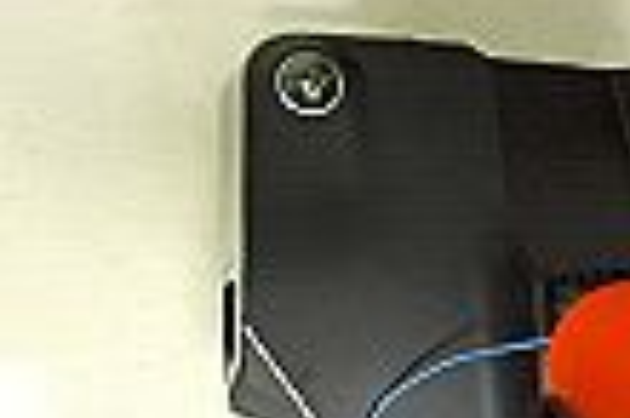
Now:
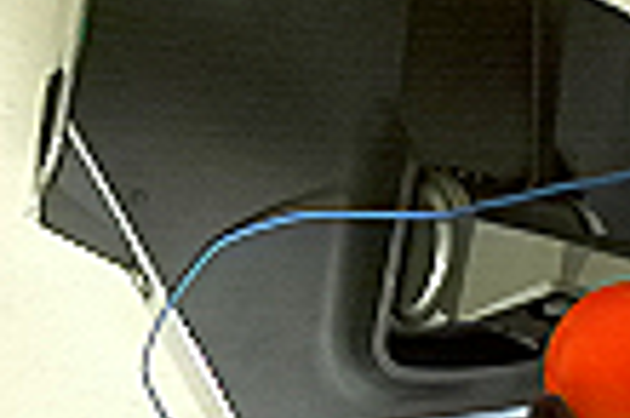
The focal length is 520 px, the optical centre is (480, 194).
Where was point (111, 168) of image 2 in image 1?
[282, 353]
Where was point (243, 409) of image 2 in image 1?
out of view
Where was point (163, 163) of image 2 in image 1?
[322, 339]
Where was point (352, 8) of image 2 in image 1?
[450, 154]
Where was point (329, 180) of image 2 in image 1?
[466, 318]
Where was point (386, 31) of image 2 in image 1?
[484, 164]
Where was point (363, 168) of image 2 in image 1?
[494, 298]
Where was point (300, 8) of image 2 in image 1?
[407, 168]
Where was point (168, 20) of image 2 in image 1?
[305, 213]
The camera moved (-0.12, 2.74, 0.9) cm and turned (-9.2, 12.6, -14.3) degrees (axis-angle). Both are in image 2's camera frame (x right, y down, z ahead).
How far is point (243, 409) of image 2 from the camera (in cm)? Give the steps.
In image 1: out of view, so can't triangulate
Depth by eye ≈ 38.5 cm
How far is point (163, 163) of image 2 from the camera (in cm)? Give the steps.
In image 1: (322, 339)
Lens distortion: small
Corrected for the turn = (322, 339) rotated by (9.2, -12.6, 14.3) degrees = (169, 202)
Parallax in y = 202 - 163 = 39 px
Pixels from centre = 202 - 194 = 8 px
Depth = (focal length * move down - pixels from centre * move ahead) / parallax = (520 * 2.74 - 8 * 0.9) / 39 = (1424.8 - 7.2) / 39 = 1417.6 / 39 = 36.3 cm
